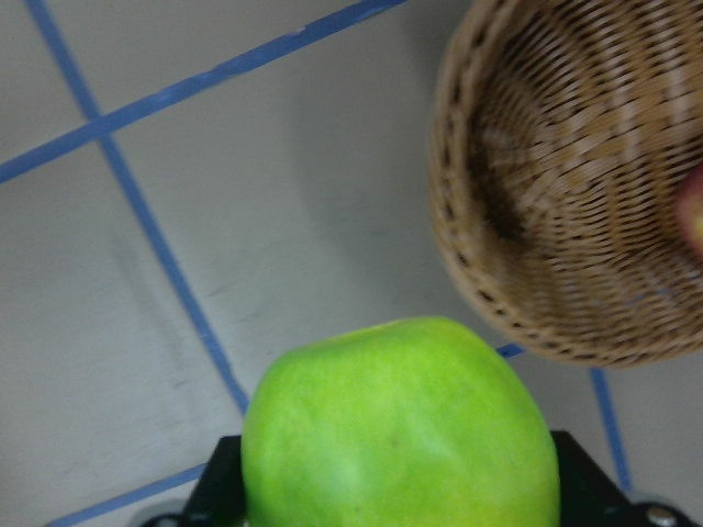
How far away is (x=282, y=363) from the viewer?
166 mm

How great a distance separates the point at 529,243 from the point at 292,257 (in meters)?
0.15

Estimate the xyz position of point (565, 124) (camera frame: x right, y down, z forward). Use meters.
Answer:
(0.122, -0.080, 0.295)

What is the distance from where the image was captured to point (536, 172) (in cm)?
30.3

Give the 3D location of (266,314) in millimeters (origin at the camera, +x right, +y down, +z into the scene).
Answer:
(-57, 33, 334)

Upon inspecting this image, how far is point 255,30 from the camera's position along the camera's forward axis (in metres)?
0.28

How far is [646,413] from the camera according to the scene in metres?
0.37

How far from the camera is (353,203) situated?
0.31 metres

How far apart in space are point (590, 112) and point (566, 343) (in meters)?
0.13

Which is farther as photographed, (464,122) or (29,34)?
(29,34)

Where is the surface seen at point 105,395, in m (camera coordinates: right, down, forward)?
(-0.168, 0.090, 0.346)

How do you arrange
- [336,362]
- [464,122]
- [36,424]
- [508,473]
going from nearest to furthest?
[508,473] < [336,362] < [464,122] < [36,424]

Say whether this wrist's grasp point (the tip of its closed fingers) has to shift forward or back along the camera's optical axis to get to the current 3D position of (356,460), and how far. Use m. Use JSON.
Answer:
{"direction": "back", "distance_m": 0.025}

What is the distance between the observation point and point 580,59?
0.28 m

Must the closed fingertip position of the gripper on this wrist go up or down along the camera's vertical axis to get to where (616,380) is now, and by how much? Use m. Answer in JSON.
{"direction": "down", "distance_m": 0.025}

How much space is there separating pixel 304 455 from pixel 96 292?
241 millimetres

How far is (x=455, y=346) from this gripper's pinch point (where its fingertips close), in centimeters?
3.7

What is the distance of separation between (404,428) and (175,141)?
0.23 m

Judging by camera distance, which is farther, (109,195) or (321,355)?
(109,195)

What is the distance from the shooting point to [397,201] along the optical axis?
1.034ft

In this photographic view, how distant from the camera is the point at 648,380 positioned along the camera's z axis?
1.192ft

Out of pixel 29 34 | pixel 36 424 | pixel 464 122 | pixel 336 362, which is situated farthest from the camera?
pixel 36 424

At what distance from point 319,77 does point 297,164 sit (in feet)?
0.17

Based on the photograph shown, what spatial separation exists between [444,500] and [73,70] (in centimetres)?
29.0

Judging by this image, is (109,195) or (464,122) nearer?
(464,122)

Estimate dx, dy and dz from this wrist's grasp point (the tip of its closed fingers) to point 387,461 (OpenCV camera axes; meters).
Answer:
(-0.003, -0.006, -0.026)

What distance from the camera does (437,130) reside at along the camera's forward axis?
236 mm
